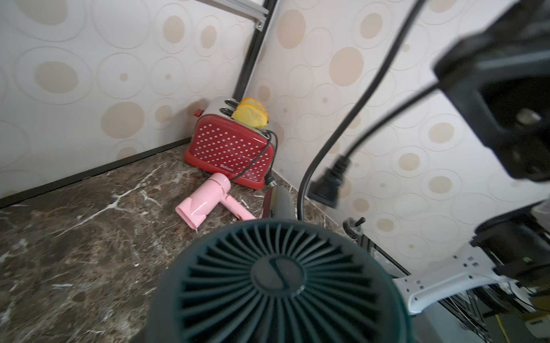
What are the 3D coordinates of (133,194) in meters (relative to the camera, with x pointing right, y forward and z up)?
(-0.351, 0.486, -0.054)

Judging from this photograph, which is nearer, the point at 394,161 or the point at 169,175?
the point at 169,175

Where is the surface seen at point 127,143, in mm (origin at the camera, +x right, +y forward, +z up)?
(-416, 551, 76)

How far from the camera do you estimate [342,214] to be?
816 mm

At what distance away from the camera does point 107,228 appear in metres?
0.412

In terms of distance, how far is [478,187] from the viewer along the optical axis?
569mm

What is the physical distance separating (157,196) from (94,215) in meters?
0.125

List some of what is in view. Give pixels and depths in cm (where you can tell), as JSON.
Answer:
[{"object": "plug", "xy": [327, 187]}, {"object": "red dotted toaster", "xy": [232, 148], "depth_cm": 57.9}, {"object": "pink hair dryer", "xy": [205, 201], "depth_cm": 50.1}]

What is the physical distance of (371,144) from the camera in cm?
66.6

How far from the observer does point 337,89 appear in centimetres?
65.3

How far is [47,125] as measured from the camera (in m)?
0.381

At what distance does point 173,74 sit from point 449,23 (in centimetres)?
72.8

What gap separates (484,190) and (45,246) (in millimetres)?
1065

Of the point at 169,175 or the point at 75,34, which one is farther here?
the point at 169,175

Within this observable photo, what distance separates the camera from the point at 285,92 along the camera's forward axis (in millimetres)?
742

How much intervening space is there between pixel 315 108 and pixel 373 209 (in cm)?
42.7

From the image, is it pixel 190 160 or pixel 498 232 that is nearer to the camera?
pixel 498 232

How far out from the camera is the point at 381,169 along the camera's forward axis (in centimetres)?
67.8
